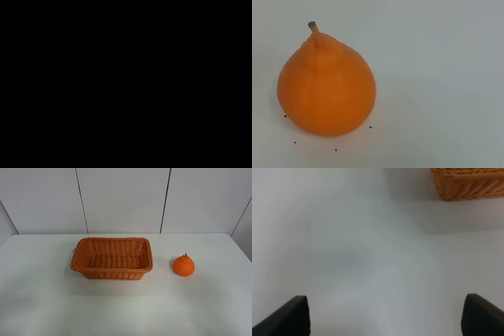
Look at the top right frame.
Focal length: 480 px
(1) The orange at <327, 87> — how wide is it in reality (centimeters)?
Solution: 8.8 centimeters
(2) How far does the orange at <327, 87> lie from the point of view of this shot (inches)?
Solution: 16.2 inches
